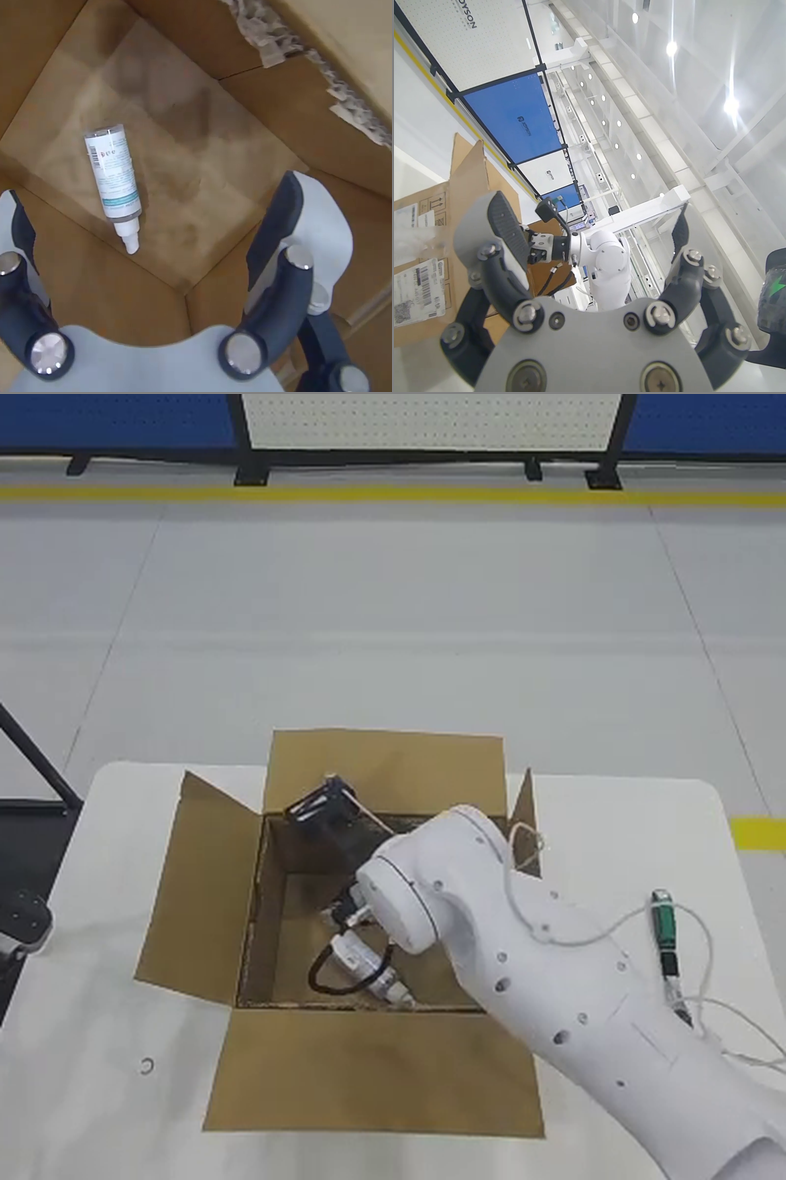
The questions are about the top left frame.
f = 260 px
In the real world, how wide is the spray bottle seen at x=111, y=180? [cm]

I'd say 3.9 cm.

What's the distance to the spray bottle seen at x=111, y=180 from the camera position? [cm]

It's 25.2 cm away.

